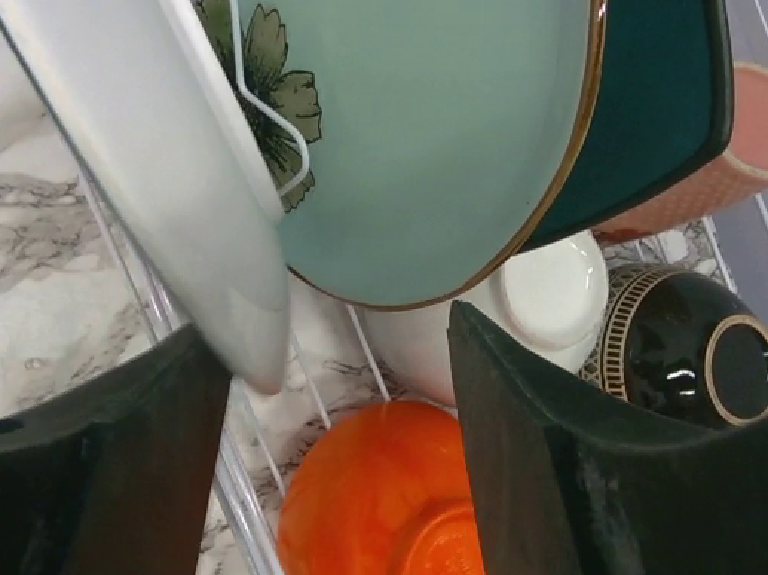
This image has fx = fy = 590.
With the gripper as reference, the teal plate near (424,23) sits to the right.
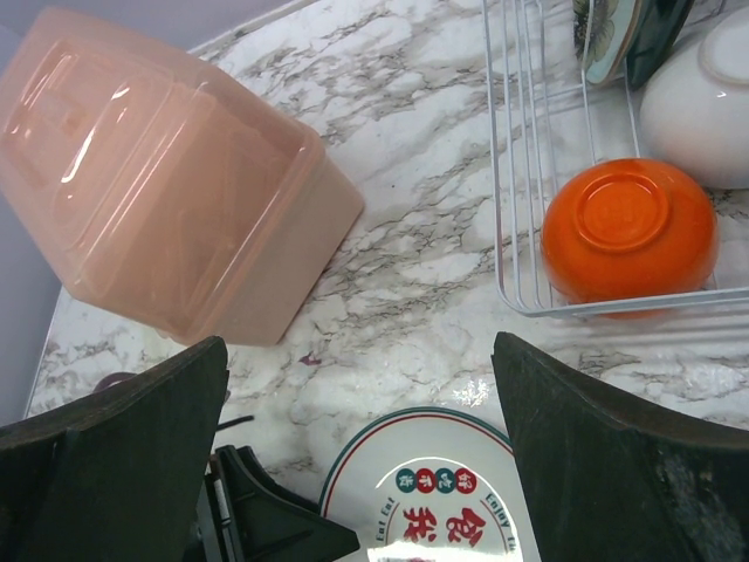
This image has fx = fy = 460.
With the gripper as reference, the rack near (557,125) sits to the right.
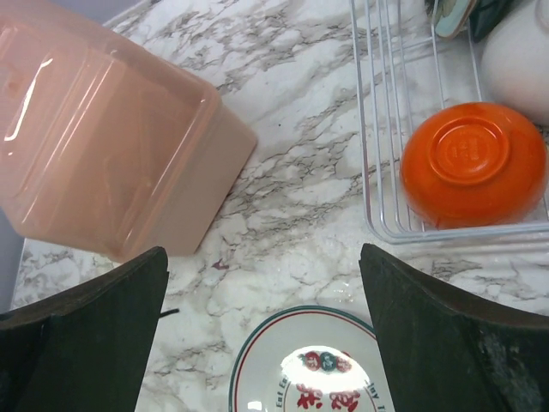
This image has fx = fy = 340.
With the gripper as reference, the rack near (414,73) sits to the right.
